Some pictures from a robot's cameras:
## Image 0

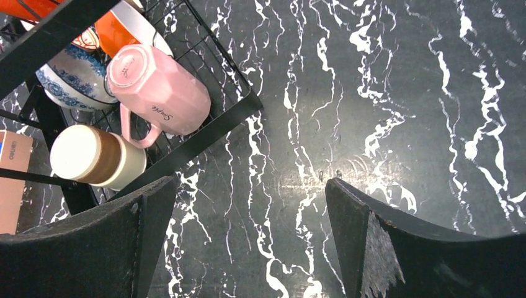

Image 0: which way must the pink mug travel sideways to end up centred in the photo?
Right
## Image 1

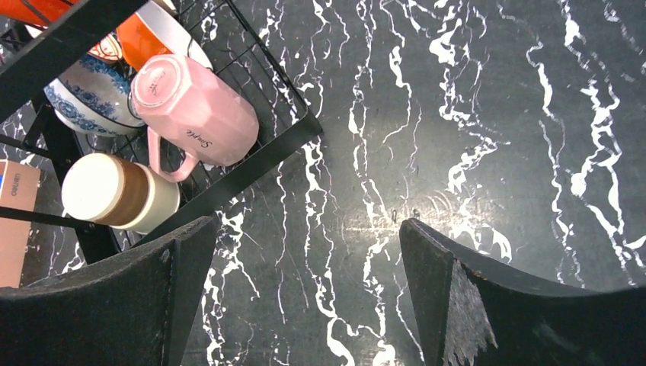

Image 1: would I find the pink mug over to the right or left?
Left
